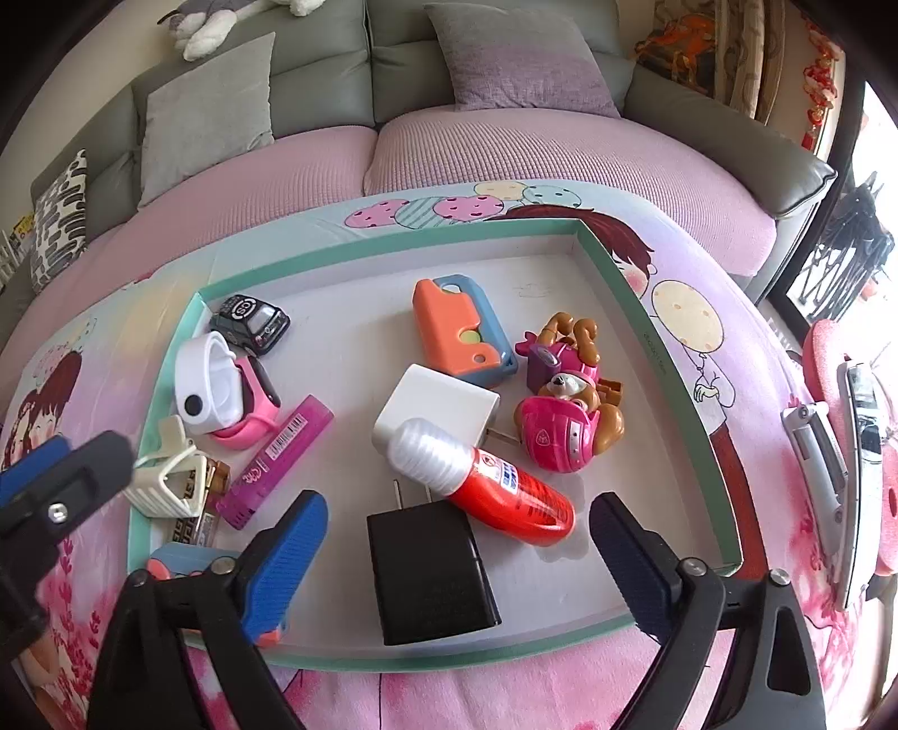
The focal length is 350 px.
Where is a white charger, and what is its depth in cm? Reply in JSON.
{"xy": [435, 405], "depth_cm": 14.2}
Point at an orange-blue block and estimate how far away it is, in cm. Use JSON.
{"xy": [461, 329], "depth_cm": 17.0}
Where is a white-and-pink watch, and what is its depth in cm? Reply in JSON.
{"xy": [222, 387], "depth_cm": 15.8}
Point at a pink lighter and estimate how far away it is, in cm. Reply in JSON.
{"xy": [278, 460], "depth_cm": 15.0}
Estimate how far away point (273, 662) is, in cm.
9.5
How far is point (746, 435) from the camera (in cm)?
14.7
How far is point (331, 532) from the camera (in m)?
0.142
